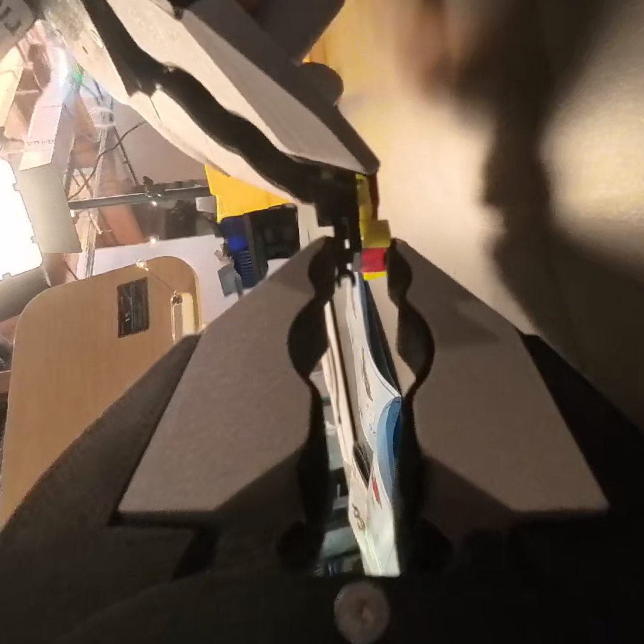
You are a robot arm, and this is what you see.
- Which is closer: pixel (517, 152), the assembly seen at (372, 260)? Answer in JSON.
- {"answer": "pixel (517, 152)"}
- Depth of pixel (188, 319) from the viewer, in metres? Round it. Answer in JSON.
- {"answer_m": 0.55}
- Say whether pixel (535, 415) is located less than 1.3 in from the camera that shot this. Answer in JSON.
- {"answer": false}
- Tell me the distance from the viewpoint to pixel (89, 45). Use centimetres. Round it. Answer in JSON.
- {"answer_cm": 18}
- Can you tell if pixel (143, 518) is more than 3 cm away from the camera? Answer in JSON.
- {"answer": true}
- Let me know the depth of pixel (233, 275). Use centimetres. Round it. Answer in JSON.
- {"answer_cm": 283}
